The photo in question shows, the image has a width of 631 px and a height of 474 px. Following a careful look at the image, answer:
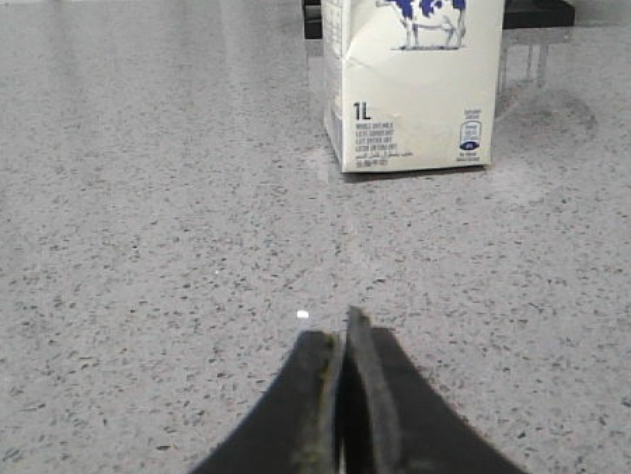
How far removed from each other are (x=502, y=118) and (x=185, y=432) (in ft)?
0.894

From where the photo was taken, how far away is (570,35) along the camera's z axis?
540 mm

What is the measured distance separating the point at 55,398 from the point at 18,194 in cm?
15.4

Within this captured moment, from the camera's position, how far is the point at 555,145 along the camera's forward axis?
354 mm

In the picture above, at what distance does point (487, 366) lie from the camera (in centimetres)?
21.0

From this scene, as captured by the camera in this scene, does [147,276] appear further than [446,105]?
No

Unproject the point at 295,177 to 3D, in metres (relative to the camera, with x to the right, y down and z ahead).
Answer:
(-0.010, -0.029, 0.334)

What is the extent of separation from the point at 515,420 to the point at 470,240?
98 millimetres

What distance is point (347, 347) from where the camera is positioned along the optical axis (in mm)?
114

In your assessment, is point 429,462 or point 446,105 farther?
point 446,105

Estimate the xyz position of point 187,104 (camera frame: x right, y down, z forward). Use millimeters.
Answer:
(-80, -83, 433)

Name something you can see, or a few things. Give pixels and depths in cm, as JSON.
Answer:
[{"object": "carton", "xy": [412, 66], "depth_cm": 30.0}]

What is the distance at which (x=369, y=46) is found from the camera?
295mm

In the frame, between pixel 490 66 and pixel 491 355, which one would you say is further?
pixel 490 66

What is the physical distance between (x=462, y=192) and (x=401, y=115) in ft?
0.146

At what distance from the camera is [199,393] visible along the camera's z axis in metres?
0.207

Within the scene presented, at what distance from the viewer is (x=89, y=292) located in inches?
10.06

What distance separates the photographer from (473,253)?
0.874 ft
